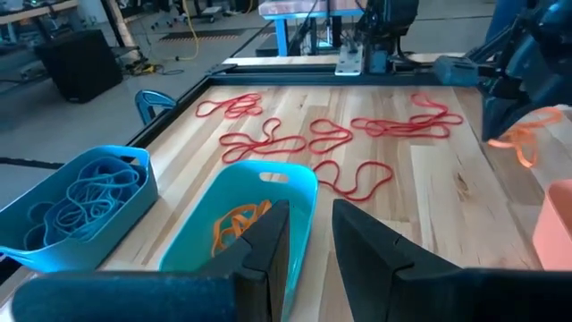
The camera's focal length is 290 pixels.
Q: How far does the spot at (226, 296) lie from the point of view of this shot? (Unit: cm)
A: 3.5
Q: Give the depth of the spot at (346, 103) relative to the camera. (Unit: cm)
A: 52.0
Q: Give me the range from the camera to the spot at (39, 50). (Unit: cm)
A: 264.8
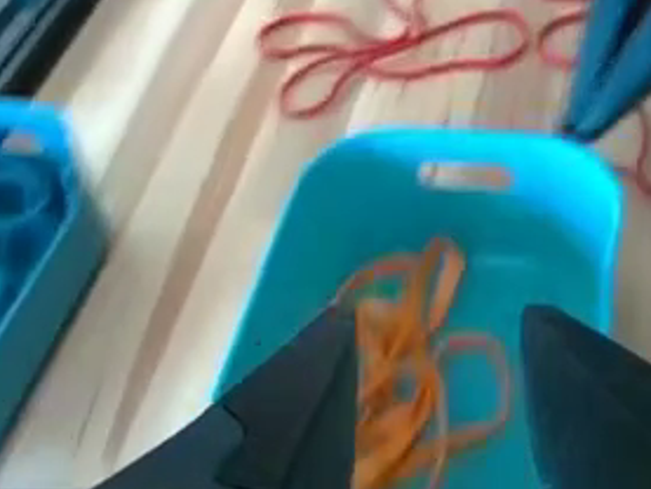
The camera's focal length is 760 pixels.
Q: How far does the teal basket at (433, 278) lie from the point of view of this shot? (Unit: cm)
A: 27.4
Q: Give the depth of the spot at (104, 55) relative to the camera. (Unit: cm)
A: 43.1
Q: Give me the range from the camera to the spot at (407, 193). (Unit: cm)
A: 27.0
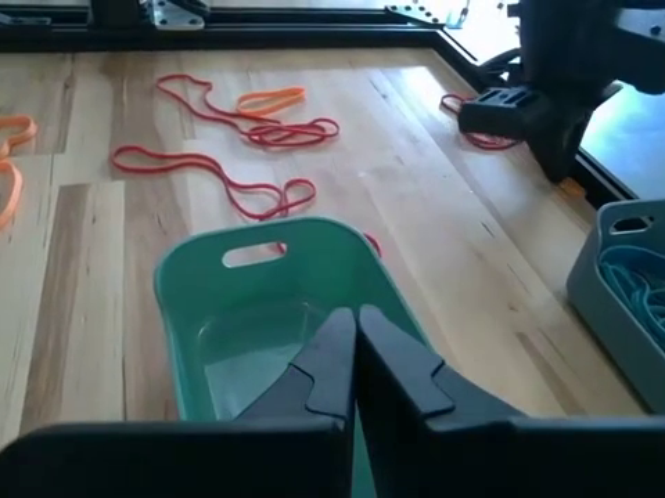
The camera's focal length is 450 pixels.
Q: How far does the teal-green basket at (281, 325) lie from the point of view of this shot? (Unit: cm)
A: 24.9
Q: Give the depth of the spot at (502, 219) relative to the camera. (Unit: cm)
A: 34.9
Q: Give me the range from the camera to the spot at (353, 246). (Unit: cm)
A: 23.1
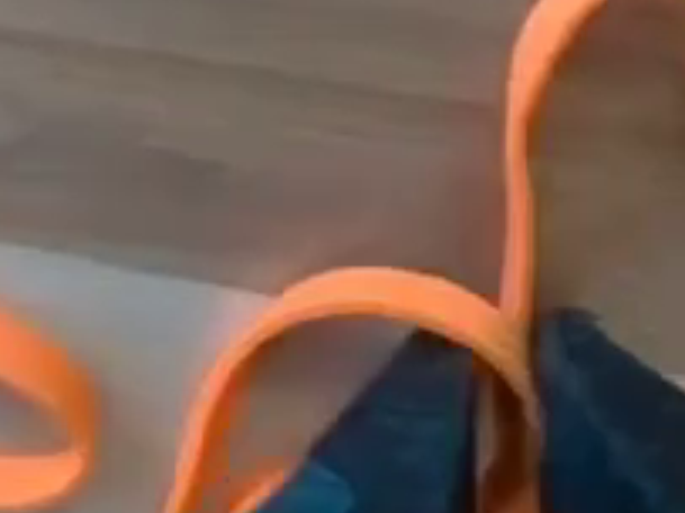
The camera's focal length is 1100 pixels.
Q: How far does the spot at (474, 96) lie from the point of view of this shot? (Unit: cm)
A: 9.9
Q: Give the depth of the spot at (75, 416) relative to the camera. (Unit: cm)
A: 10.8
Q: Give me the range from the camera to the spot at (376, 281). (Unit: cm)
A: 10.4
